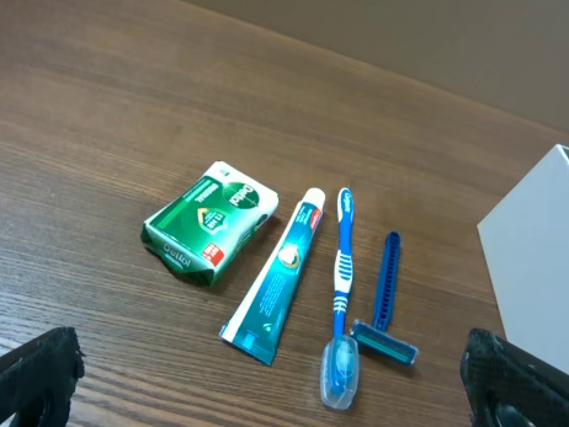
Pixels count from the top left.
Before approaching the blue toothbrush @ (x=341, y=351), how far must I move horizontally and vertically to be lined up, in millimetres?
Right 40 mm, down 105 mm

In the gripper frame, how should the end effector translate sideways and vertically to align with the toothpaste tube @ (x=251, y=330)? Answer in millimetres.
Left 12 mm, down 98 mm

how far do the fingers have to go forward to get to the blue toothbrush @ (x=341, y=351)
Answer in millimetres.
~100 mm

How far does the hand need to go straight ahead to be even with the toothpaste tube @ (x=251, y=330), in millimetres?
~110 mm

